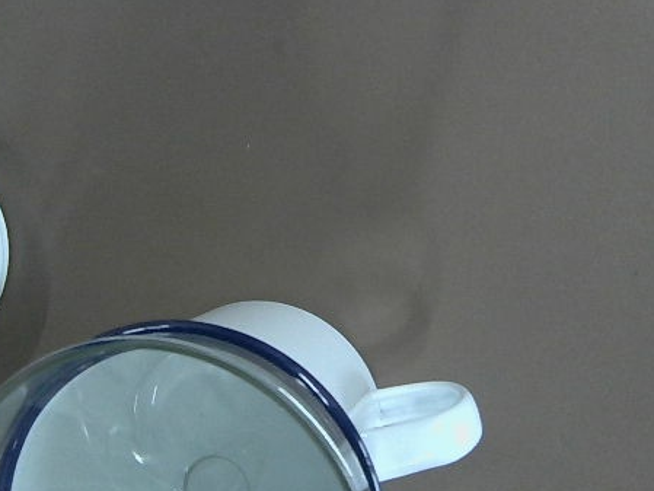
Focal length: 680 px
The distance between the camera and the funnel at x=156, y=480 comes out to 8 in.
Seen from the camera, of the surface at x=53, y=379 and the surface at x=479, y=343 the further one is the surface at x=479, y=343.
The surface at x=568, y=28 appears at a camera distance of 10 in.
From the lens, the surface at x=631, y=287 is about 10 in away.
How much farther the surface at x=530, y=137 is than the surface at x=22, y=437 from the camera: 2 in.
Looking through the camera, the surface at x=443, y=305 is about 10 in away.
The surface at x=443, y=305 and the surface at x=53, y=379 sit about 6 in from each other.
